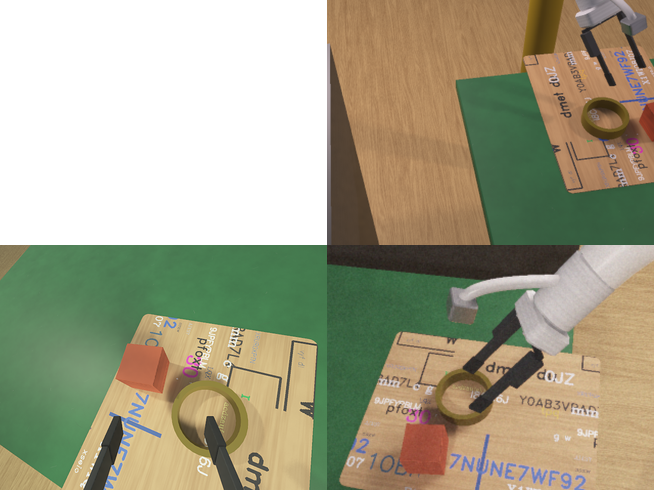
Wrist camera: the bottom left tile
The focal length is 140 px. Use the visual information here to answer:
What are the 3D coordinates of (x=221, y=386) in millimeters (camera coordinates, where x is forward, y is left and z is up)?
(188, -77, -25)

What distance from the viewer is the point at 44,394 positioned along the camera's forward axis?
0.908ft

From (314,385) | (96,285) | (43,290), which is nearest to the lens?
(314,385)

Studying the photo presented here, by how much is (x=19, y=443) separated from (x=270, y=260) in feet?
1.868

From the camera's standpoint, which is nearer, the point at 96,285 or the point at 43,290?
the point at 96,285

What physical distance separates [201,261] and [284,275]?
161mm

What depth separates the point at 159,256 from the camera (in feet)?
1.148

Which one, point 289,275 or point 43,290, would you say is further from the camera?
point 43,290

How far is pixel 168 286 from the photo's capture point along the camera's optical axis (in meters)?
0.308

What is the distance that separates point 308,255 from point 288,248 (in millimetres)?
37

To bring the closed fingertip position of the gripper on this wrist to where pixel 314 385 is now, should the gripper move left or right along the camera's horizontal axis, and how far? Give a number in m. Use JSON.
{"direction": "right", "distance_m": 0.196}

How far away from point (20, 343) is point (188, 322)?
39.9 centimetres

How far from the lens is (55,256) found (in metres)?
0.461

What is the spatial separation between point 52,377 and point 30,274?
16.00 inches

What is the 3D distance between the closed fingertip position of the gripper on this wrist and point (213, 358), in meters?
0.153

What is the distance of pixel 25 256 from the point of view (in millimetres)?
508

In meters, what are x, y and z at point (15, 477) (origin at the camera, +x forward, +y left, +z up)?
(1.090, 1.122, -0.833)

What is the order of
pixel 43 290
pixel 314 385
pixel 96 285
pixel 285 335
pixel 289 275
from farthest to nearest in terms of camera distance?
pixel 43 290 → pixel 96 285 → pixel 289 275 → pixel 285 335 → pixel 314 385

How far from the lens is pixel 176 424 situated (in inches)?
7.23

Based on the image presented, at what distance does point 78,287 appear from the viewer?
376mm

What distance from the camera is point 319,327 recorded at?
8.38 inches

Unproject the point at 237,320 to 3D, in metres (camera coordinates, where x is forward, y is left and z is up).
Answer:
(0.245, -0.127, 0.080)

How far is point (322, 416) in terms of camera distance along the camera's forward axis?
0.176 meters

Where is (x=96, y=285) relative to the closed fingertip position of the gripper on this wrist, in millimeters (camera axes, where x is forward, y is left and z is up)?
(248, 168, 254)

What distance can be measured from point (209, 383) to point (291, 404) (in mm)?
107

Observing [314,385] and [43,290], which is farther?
[43,290]
